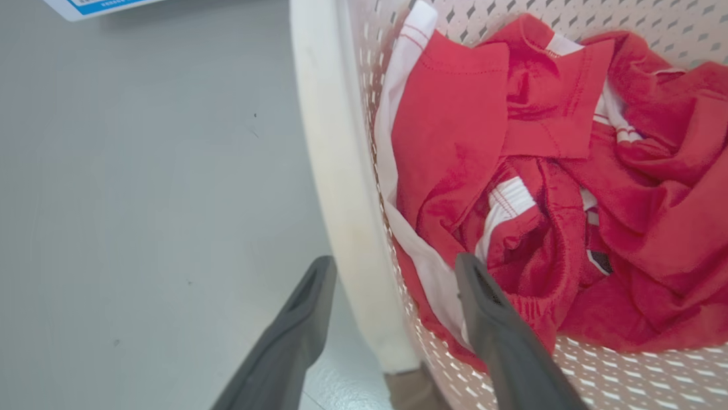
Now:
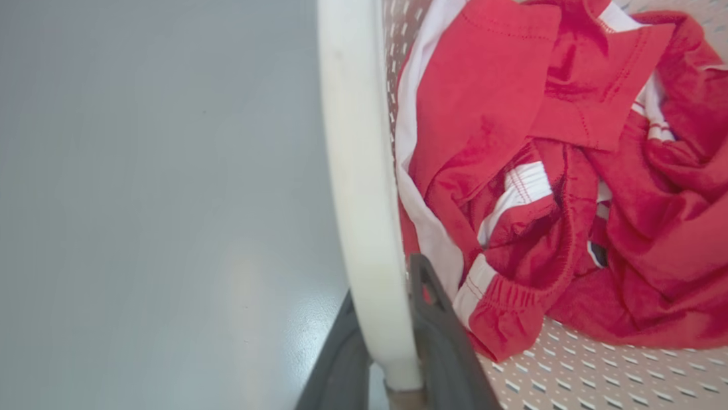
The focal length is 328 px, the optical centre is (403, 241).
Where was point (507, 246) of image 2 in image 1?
moved
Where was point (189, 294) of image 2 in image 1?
out of view
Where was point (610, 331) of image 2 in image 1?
moved
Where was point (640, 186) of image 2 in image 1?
moved
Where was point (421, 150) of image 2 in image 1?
moved
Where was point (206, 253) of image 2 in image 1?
out of view
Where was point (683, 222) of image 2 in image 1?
moved
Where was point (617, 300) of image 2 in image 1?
moved
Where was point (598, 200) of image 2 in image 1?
moved
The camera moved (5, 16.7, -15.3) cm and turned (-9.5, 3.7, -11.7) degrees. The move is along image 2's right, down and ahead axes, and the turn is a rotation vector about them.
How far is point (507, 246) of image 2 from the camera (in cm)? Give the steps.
In image 1: it moved, so can't triangulate
Depth ≈ 17.2 cm
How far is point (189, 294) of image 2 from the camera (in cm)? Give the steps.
In image 1: out of view, so can't triangulate
Depth ≈ 30.8 cm
